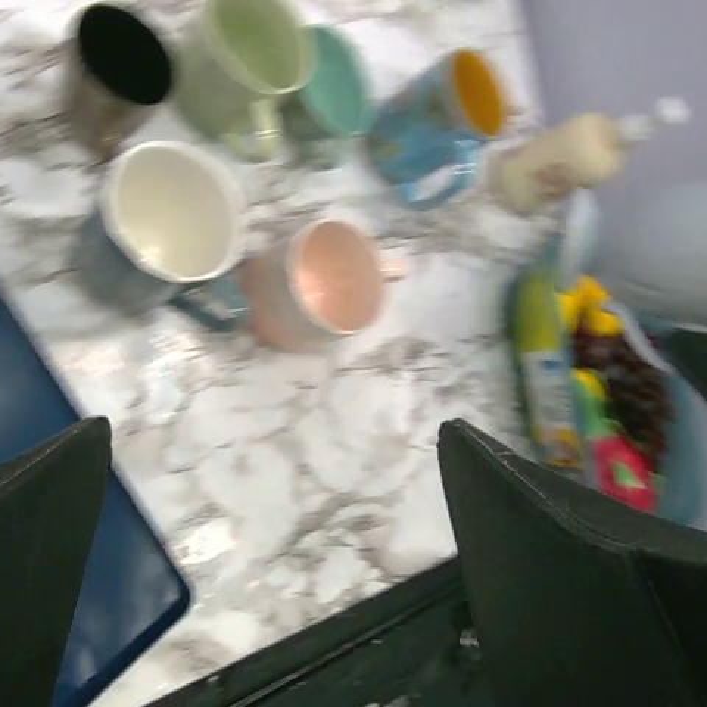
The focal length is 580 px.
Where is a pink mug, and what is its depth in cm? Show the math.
Pixel: (315, 287)
Endpoints: (251, 324), (378, 253)
Size in pixels = √((378 − 251)² + (324 − 253)²) = 145 px
True size ≈ 11.3 cm
Depth = focal length × true size / size in pixels = 580 × 11.3 / 145 = 45.2 cm
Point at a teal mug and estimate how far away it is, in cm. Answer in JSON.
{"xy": [332, 109], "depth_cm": 51.1}
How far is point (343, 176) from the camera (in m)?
0.56
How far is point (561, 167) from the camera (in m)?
0.62
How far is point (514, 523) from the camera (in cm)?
9.8
